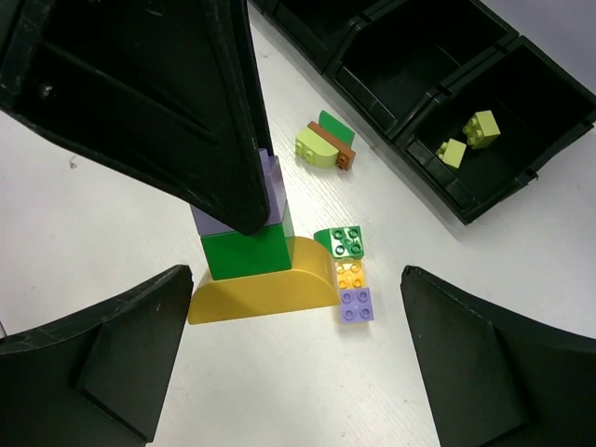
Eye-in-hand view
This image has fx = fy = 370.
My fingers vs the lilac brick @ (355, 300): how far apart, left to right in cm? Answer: 5.8 centimetres right
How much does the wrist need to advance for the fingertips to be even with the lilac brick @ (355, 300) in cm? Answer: roughly 9.4 centimetres
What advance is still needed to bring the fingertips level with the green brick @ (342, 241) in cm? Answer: roughly 14.6 centimetres
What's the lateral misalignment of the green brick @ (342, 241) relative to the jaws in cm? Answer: 4.7 centimetres right
